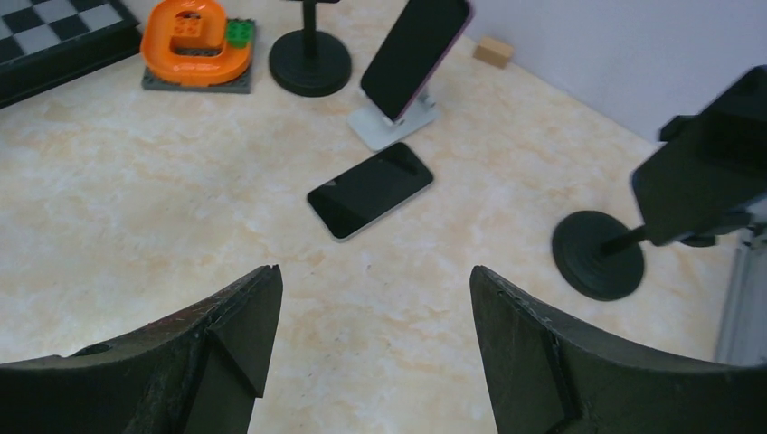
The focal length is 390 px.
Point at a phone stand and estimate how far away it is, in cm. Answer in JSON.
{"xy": [310, 59], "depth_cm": 51.9}
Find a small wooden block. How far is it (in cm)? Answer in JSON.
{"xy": [494, 51], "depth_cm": 56.8}
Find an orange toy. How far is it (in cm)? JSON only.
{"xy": [187, 22], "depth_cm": 49.9}
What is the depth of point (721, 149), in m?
0.254
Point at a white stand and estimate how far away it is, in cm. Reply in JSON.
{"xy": [379, 133], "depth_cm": 49.5}
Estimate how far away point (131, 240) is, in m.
0.403
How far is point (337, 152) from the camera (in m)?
0.483
